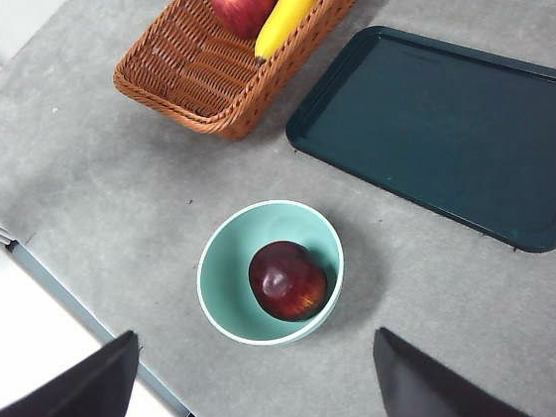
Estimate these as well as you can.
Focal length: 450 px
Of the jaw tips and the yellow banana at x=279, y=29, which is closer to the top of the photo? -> the yellow banana at x=279, y=29
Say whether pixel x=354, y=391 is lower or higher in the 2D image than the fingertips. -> lower
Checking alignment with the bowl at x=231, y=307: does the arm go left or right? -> left
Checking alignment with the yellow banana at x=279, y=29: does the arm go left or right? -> right
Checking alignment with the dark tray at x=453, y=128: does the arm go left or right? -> right
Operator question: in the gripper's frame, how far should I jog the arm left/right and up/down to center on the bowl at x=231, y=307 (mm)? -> 21 mm left; 121 mm down
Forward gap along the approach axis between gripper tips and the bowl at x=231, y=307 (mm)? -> around 227 mm
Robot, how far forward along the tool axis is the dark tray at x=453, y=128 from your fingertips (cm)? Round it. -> around 30 cm
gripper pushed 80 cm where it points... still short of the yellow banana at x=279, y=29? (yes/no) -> no
